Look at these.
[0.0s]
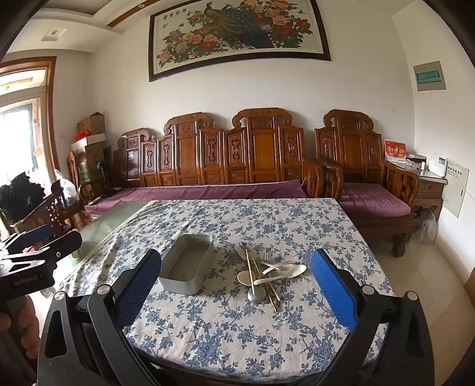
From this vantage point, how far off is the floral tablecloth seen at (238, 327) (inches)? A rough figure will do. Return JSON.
{"value_in": 13}
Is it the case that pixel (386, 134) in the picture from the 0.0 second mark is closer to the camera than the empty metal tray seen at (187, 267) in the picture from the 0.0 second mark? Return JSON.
{"value": false}
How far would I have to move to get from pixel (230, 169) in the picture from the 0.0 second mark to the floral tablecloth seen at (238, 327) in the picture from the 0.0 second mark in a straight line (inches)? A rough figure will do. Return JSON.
{"value_in": 55}
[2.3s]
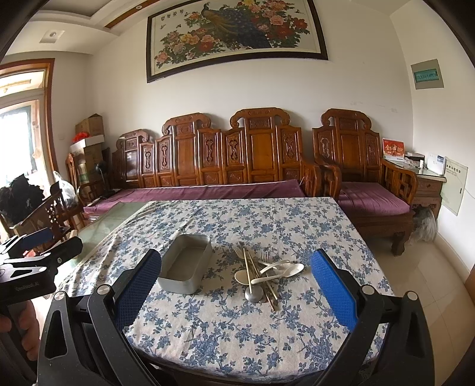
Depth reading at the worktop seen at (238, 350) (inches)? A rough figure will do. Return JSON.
{"value_in": 11}
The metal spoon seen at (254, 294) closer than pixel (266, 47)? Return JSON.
{"value": true}
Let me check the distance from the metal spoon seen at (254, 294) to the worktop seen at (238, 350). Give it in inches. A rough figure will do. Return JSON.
{"value_in": 6}
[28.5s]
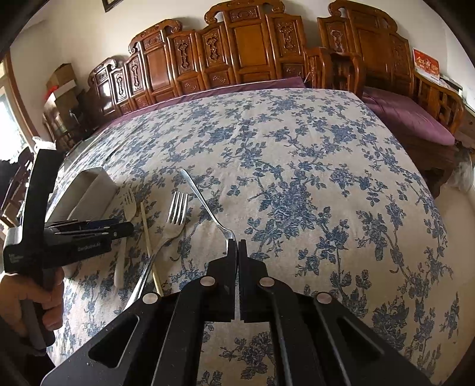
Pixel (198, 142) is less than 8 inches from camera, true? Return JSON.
{"value": false}
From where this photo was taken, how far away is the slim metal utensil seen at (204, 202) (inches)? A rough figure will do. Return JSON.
{"value_in": 9}
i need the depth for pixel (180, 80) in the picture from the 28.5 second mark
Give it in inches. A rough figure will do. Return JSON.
{"value_in": 42}
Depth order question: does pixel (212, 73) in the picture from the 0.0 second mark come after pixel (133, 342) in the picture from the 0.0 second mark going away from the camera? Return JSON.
{"value": true}
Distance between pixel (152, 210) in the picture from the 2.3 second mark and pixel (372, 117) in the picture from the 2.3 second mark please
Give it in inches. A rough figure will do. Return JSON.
{"value_in": 78}
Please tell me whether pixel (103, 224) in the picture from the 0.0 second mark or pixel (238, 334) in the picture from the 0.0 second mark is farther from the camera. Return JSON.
{"value": "pixel (103, 224) in the picture from the 0.0 second mark"}
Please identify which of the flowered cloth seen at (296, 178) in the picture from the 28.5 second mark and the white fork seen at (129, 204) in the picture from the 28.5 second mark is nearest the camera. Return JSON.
{"value": "flowered cloth"}
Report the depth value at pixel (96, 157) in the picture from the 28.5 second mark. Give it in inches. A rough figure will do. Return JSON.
{"value_in": 19}
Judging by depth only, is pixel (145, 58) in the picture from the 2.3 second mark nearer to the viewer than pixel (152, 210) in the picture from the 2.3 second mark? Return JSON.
{"value": false}
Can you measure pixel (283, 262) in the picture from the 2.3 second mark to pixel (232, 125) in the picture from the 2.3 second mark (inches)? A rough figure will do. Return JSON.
{"value_in": 53}
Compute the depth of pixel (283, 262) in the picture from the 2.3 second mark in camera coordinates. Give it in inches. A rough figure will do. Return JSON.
{"value_in": 19}
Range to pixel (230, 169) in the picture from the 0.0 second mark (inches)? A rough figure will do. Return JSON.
{"value_in": 63}
